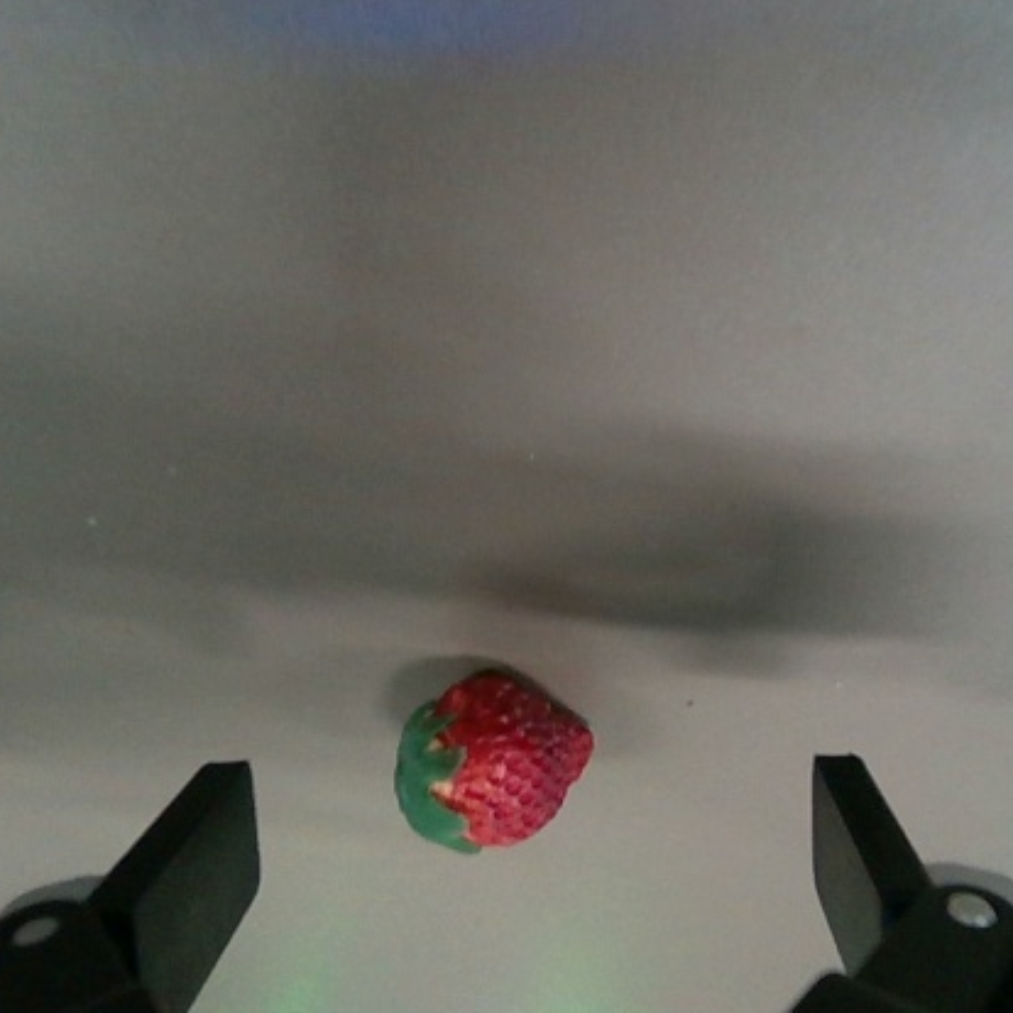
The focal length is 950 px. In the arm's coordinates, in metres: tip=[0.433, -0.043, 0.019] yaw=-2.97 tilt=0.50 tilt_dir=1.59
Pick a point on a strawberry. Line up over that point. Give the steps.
Strawberry: pixel (490, 757)
Going straight down, the gripper lands at: (552, 658)
Gap right in the picture ≈ -0.010 m
Gap up in the picture ≈ -0.008 m
Picture right, in the arm's axes = (cos(yaw), sin(yaw)) = (cos(-2.97), sin(-2.97)) = (-0.985, -0.171)
Picture up, in the arm's axes = (-sin(yaw), cos(yaw)) = (0.171, -0.985)
Move = gap right * picture right + gap up * picture up = -0.010 * (-0.985, -0.171) + (-0.008) * (0.171, -0.985) = (0.008, 0.010) m
Target = tip + move = (0.433, -0.043) + (0.008, 0.010) = (0.441, -0.033) m
Length of the move = sqrt(0.008^2 + 0.010^2) = 0.013 m
Lined up to begin with (within 0.02 m)? 0.013 < 0.02, so yes
